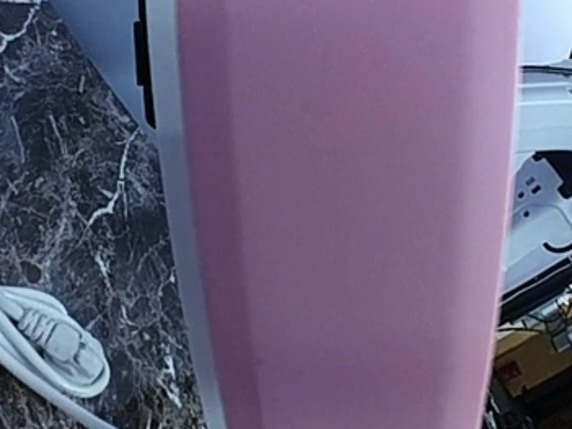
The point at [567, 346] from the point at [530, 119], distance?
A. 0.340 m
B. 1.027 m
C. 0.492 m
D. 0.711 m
D. 0.711 m
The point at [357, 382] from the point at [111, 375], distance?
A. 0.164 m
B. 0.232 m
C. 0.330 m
C. 0.330 m
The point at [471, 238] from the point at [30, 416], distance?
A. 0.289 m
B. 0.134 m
A. 0.289 m
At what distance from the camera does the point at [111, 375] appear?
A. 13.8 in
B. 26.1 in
A. 13.8 in
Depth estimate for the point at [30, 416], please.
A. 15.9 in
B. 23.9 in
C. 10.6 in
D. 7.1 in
C. 10.6 in
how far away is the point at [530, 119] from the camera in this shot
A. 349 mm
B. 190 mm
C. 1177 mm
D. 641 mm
A. 349 mm
